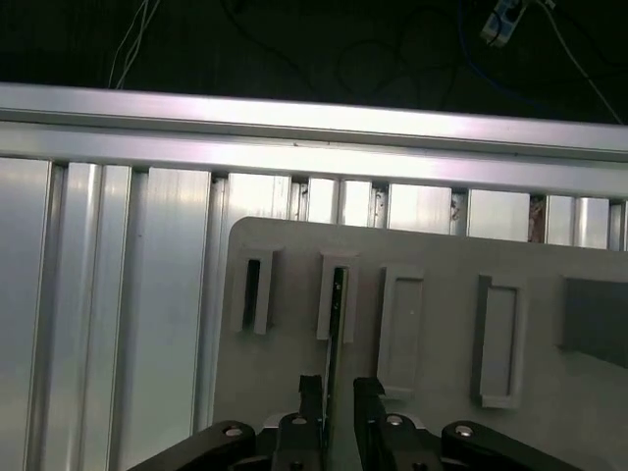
- How far is the grey holder plate at [442, 246] from me, looking through this camera?
- 18.5 centimetres
- Which is closest to the camera between the spot at [582, 26] and the spot at [26, 205]?
- the spot at [26, 205]
- Which has the lower depth value, the spot at [374, 440] or the spot at [235, 67]?
- the spot at [374, 440]
- The spot at [426, 419] nearer to the lens than the spot at [93, 60]? Answer yes or no.
- yes
- Camera-to-spot at [350, 368] range?
- 18.3 centimetres
- Roughly how far is the spot at [350, 368] from the grey holder plate at [442, 246] in the actual scene?
- 7.2 centimetres
